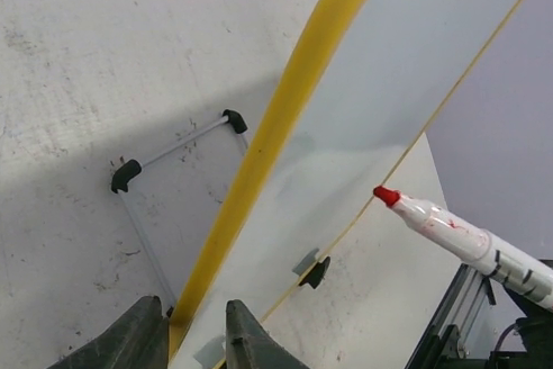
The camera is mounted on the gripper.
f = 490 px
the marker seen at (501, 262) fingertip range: 8.5 centimetres.
